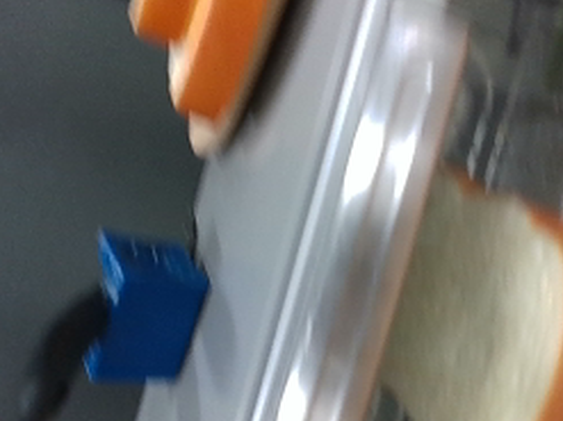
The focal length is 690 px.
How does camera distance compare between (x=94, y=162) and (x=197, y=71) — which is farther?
(x=94, y=162)

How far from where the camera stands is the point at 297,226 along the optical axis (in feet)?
0.729

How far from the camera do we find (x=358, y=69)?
0.699 feet

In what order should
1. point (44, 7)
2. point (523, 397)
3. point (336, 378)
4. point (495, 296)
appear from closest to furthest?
1. point (336, 378)
2. point (523, 397)
3. point (495, 296)
4. point (44, 7)

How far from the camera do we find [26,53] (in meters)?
0.491

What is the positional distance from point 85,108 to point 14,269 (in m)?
0.142

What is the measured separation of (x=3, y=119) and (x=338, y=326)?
0.410 meters

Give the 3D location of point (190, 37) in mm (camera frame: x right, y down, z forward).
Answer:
(-33, -63, 260)

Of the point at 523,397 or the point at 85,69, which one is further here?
the point at 85,69

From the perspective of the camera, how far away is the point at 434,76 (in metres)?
0.166

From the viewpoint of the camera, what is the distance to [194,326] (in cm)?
30.8

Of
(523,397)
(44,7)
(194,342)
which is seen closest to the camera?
(523,397)

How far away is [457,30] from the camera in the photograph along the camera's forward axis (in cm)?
16.9

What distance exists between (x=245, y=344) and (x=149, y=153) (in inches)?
12.55

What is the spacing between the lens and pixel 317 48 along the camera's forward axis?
0.798 ft

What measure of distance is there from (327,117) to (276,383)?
0.085 m

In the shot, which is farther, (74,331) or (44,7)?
(44,7)

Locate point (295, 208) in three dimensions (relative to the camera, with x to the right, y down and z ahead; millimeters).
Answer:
(4, -1, 227)

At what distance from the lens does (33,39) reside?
19.22 inches

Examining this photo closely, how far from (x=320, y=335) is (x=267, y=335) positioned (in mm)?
60

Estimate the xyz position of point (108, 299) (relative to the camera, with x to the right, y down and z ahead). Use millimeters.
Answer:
(-71, 37, 290)

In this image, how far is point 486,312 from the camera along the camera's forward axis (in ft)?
0.870
